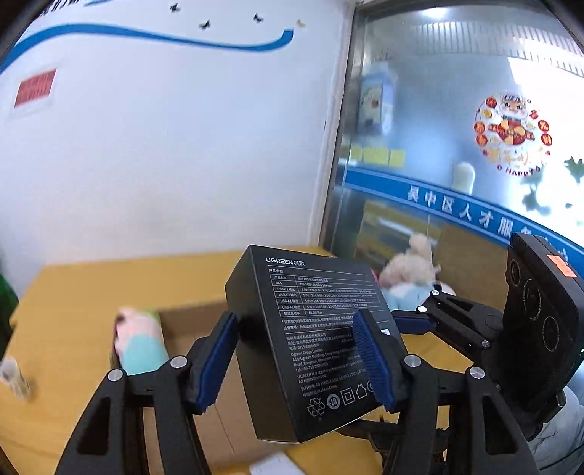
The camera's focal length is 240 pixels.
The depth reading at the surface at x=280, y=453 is 25.1 cm.
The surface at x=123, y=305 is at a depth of 52.7 cm.
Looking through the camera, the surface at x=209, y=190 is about 88.0 cm away.
